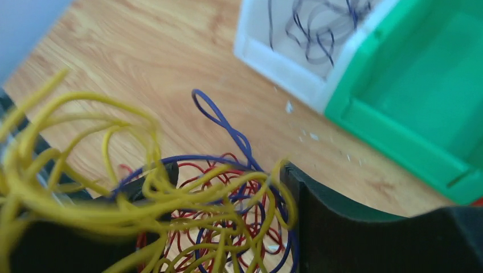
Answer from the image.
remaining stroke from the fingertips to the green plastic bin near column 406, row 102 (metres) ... 0.09
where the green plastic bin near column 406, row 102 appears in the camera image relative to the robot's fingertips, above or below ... above
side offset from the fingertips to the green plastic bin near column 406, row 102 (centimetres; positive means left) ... -16
